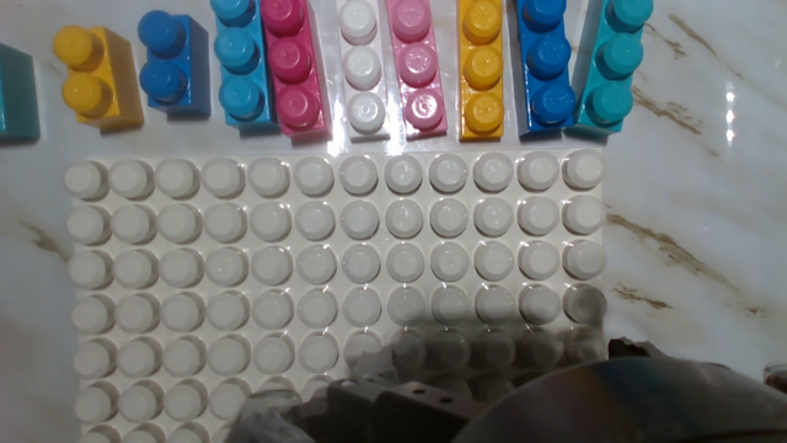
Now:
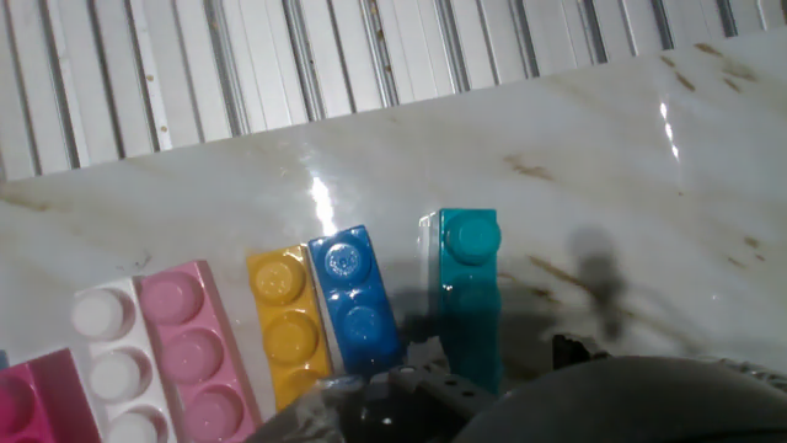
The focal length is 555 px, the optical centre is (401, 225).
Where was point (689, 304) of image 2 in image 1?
out of view
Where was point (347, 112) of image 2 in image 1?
out of view
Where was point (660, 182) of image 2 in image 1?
out of view
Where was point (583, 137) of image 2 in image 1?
out of view
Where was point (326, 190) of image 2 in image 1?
out of view
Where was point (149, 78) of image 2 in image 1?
out of view
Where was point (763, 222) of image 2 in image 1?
out of view
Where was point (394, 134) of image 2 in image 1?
out of view
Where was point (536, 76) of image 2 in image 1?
out of view
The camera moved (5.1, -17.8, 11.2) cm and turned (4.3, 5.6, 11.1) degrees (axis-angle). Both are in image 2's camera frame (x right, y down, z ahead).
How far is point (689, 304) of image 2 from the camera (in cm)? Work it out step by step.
In image 1: out of view, so can't triangulate
Estimated depth ≈ 34.5 cm
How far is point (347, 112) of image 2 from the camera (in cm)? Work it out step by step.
In image 1: out of view, so can't triangulate
Estimated depth ≈ 33.6 cm
